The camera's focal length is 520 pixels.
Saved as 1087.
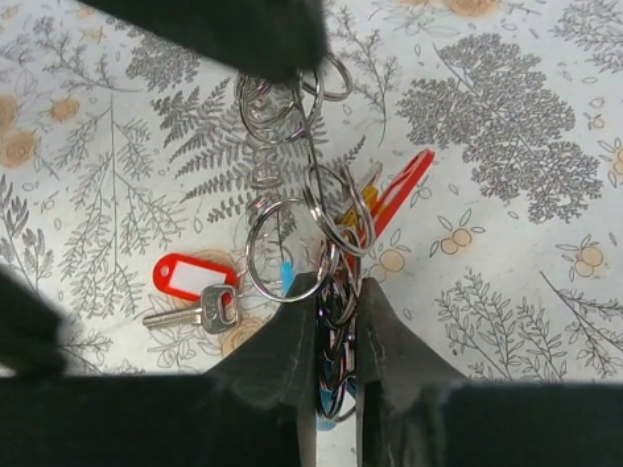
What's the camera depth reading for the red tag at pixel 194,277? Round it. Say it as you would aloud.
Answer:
Twenty-seven centimetres.
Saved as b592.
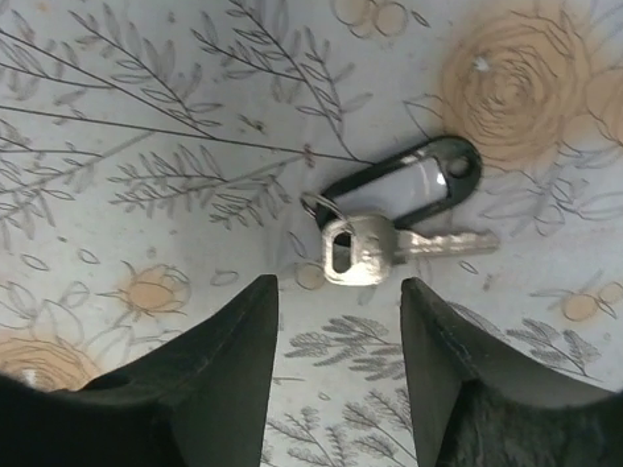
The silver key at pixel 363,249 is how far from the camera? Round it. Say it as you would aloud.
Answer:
Fifteen centimetres.
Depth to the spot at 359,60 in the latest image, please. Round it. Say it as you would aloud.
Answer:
Thirteen centimetres.
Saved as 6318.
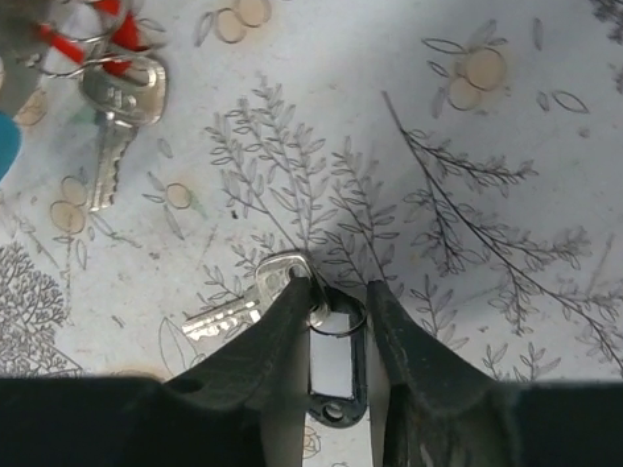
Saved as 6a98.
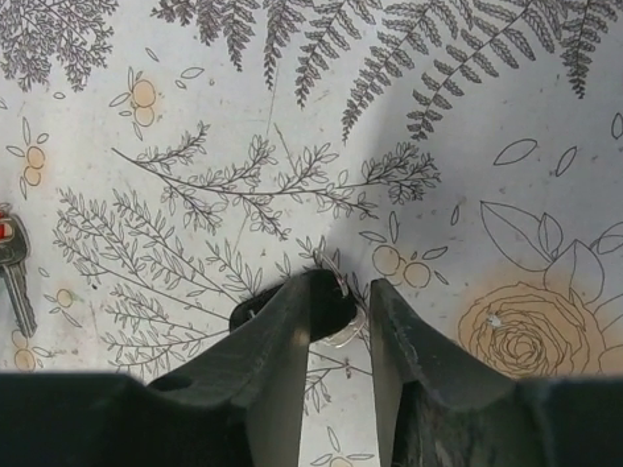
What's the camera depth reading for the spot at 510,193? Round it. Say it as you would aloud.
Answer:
Fourteen centimetres.
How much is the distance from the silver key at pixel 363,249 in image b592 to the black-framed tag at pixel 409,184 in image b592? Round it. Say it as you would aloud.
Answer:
Two centimetres.
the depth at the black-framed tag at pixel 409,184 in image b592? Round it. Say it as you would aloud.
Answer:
Fourteen centimetres.
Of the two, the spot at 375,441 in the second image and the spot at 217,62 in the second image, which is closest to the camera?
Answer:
The spot at 217,62 in the second image.
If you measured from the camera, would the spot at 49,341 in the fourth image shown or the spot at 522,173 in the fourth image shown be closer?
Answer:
The spot at 522,173 in the fourth image shown.
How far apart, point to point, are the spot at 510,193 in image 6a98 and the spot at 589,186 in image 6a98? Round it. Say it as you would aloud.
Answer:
Two centimetres.
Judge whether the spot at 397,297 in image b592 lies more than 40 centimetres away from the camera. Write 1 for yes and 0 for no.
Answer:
0
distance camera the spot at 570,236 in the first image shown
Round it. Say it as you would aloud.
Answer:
Twenty-four centimetres.
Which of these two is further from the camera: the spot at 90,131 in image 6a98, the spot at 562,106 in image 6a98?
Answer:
The spot at 90,131 in image 6a98.
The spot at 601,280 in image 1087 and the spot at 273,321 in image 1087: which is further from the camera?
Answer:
The spot at 601,280 in image 1087.
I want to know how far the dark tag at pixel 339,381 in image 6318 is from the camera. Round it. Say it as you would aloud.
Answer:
Sixteen centimetres.
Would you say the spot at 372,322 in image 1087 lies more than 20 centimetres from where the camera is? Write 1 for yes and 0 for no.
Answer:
0
